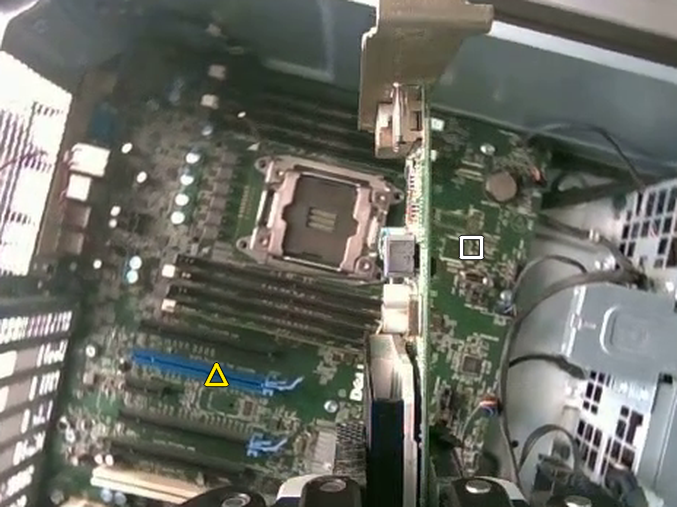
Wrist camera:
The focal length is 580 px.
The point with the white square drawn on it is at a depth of 38.9 centimeters.
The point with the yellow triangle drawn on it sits 38.1 centimeters from the camera.
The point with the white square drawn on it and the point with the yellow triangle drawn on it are 19.1 centimeters apart.
